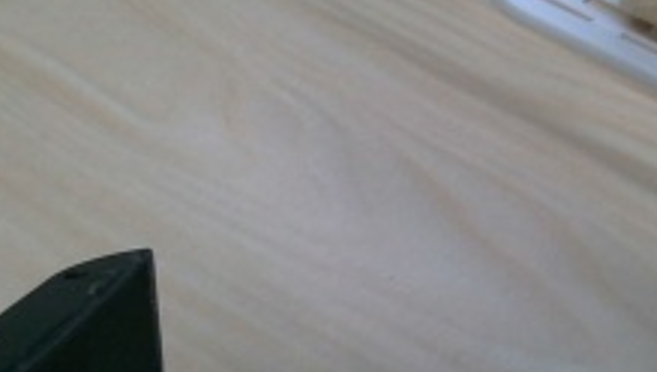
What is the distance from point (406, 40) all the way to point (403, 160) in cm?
4.3

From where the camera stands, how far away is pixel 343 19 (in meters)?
0.199

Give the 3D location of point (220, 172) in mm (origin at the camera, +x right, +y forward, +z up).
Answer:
(-27, 171, 3)

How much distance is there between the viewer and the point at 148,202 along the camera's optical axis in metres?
0.168

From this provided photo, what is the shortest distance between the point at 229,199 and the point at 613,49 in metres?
0.113

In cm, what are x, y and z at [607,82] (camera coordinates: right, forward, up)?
(7.8, 17.8, 2.9)

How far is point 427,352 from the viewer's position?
0.140 meters

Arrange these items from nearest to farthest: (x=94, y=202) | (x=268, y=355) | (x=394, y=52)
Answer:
(x=268, y=355) < (x=94, y=202) < (x=394, y=52)

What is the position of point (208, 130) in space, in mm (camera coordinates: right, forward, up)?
(-31, 180, 15)

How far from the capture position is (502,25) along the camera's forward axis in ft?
0.632

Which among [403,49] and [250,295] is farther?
[403,49]

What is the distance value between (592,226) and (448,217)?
3.5 cm

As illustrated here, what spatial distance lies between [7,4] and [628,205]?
19.1 cm

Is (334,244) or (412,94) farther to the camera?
(412,94)

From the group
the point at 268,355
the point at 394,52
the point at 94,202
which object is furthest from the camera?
the point at 394,52

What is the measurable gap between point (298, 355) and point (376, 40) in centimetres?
9.6

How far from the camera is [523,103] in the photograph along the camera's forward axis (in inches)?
6.91

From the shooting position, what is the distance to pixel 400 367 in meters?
0.139

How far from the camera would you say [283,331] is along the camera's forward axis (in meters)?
0.146

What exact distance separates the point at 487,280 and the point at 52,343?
0.103m

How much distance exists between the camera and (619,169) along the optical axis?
0.530 ft

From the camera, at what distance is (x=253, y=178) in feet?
0.557

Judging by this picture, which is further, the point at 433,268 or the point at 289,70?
the point at 289,70
